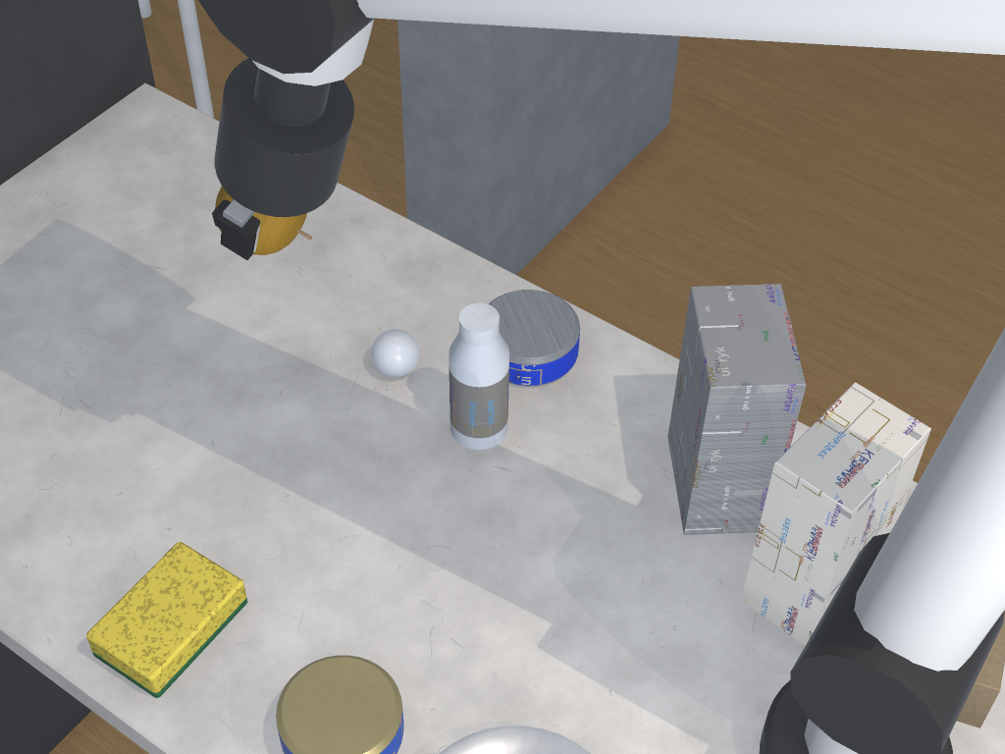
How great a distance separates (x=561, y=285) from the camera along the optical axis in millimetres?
2499

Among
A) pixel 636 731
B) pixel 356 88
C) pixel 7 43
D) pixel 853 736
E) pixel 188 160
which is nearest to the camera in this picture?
pixel 853 736

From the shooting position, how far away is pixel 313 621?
3.575 ft

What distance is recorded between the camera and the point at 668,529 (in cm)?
114.7

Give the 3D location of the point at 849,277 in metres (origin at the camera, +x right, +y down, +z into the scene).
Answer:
(0.585, -0.168, 2.519)

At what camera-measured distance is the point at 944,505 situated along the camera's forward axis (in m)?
0.753

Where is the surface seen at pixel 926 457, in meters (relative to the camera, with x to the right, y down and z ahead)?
(0.644, 0.121, 2.269)

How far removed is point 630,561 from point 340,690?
9.74 inches

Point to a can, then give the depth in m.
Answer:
(538, 336), 1.230 m

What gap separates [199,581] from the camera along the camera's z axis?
107.7 centimetres

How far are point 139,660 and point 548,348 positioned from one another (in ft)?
1.337

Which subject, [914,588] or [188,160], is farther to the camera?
[188,160]

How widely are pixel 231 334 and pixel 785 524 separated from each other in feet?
1.694

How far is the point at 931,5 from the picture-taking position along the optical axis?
564 millimetres

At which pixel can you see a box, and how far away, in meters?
(830, 506), 0.965 meters

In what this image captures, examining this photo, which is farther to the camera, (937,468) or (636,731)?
(636,731)

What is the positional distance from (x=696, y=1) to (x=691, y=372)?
0.491 m

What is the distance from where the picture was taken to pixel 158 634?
104.8 centimetres

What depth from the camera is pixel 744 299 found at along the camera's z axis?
3.499ft
